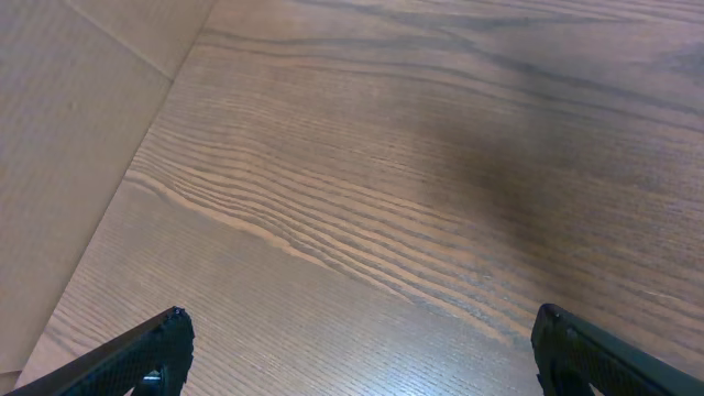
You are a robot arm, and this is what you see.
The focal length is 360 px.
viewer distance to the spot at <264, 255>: 0.345m
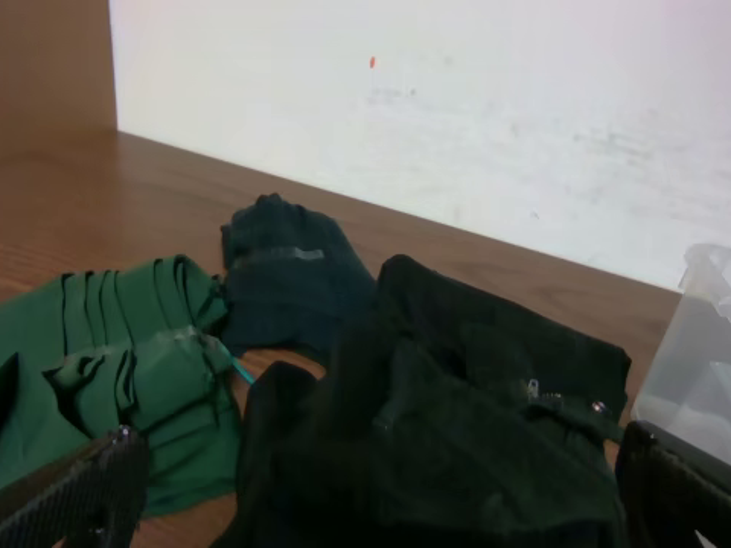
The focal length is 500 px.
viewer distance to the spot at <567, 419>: 0.269m
